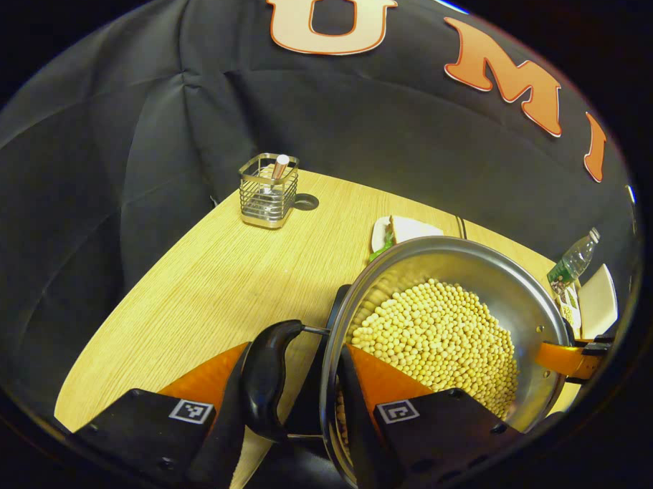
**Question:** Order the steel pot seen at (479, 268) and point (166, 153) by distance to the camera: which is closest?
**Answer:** the steel pot seen at (479, 268)

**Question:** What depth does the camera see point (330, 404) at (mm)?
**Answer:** 87 mm

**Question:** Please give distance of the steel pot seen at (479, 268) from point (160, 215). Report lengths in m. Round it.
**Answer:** 0.74 m

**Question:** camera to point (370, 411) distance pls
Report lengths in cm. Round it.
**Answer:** 6 cm

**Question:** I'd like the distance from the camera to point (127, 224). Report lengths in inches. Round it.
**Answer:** 17 in

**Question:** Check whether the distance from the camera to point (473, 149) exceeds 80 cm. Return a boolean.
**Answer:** false

